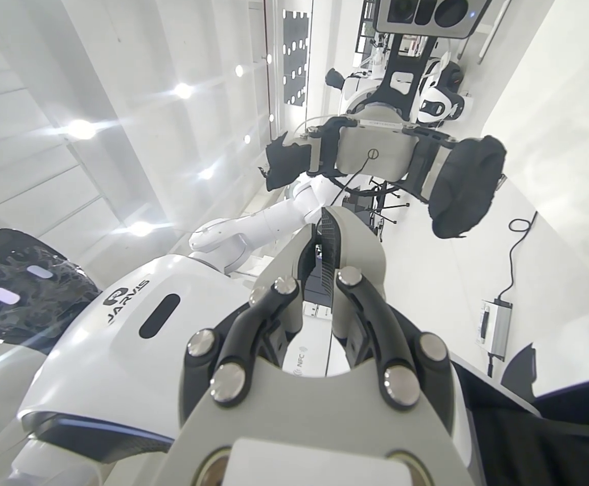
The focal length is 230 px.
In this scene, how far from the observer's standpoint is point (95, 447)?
1.158ft

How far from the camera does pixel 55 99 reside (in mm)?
3439

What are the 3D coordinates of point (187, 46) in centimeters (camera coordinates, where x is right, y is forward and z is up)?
(-204.8, 428.7, 381.7)

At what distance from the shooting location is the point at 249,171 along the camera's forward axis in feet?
21.98

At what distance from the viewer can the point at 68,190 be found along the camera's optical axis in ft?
13.10

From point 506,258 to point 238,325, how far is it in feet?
5.36

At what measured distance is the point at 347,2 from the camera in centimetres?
450.0

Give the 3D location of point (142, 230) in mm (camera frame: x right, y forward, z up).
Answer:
(-3059, 4981, 301)

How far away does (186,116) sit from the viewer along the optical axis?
4.74 metres

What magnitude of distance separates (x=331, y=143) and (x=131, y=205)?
5537 mm

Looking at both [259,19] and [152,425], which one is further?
[259,19]

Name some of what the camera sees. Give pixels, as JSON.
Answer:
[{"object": "zip tie", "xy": [350, 176]}]

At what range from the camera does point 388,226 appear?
3.99 m

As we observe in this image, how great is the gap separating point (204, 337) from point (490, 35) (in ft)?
9.81

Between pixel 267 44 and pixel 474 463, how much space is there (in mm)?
7935

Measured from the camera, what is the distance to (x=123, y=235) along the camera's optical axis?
4.75m

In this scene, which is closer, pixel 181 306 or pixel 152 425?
pixel 152 425
